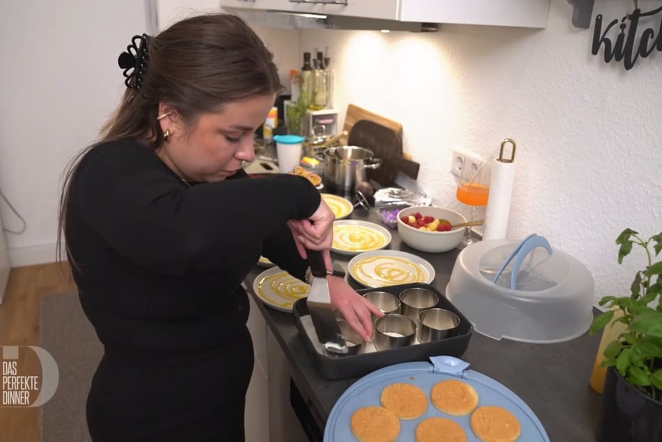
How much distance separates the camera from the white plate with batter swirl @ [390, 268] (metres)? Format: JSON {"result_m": 2.01}
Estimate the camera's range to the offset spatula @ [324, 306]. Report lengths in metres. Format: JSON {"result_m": 1.65}
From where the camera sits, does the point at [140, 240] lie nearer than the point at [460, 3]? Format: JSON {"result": true}
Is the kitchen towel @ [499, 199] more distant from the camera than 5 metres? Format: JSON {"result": false}
